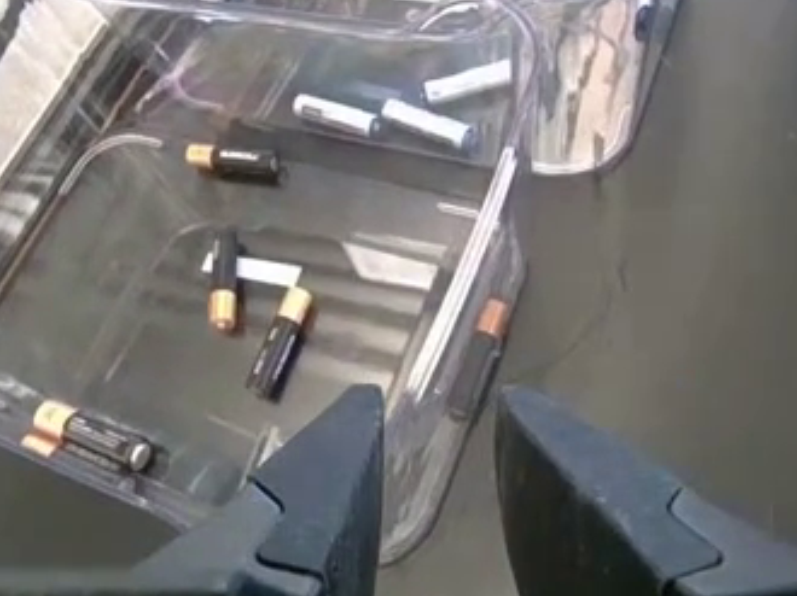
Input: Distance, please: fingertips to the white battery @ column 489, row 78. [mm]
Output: Roughly 260 mm
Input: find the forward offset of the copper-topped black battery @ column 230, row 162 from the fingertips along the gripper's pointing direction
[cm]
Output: Roughly 25.1 cm
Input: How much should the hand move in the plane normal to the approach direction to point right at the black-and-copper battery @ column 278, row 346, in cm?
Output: Left 4.6 cm, down 6.9 cm
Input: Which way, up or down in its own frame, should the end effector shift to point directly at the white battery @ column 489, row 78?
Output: Up
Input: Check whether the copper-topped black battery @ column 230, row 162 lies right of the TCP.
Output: No
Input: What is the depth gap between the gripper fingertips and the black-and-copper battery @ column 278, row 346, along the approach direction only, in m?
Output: Roughly 0.181 m
